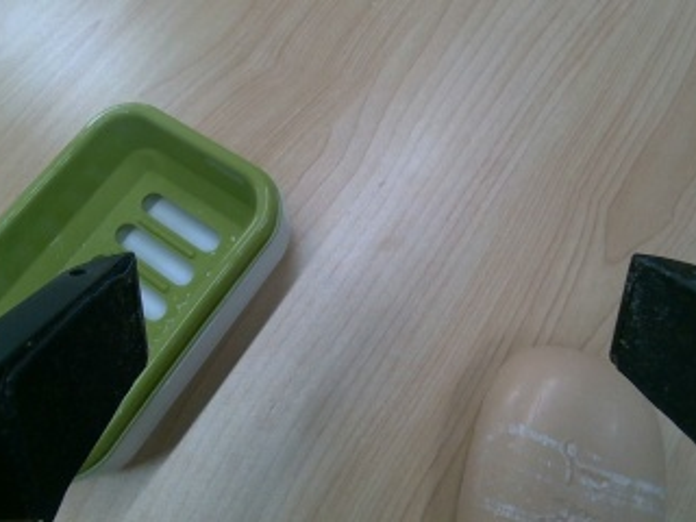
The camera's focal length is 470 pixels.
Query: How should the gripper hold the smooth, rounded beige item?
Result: Gently but firmly, by its sides.
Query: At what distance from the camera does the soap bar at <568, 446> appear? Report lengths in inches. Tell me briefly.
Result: Somewhere near 5.7 inches.
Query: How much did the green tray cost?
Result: I can't tell its price from the photo.
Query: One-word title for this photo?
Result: Washing
